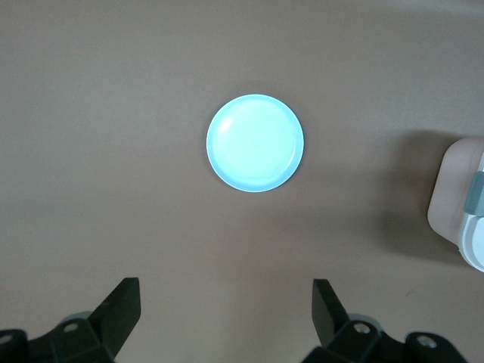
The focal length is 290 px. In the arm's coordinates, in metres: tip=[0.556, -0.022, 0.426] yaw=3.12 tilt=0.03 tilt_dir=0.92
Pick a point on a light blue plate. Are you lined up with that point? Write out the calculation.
Light blue plate: pixel (254, 136)
Spot straight below the gripper: (243, 192)
Offset right in the picture ≈ 0.023 m
Offset up in the picture ≈ 0.109 m
Picture right, in the arm's axes = (cos(yaw), sin(yaw)) = (cos(3.12), sin(3.12)) = (-1.000, 0.022)
Picture up, in the arm's axes = (-sin(yaw), cos(yaw)) = (-0.022, -1.000)
Move = offset right × picture right + offset up × picture up = 0.023 × (-1.000, 0.022) + 0.109 × (-0.022, -1.000) = (-0.025, -0.108) m
Target = tip + move = (0.556, -0.022) + (-0.025, -0.108) = (0.531, -0.130) m
Distance to move = √((-0.025)² + (-0.108)²) = 0.111 m
Lined up (within 0.02 m)? 0.111 ≥ 0.02, so no
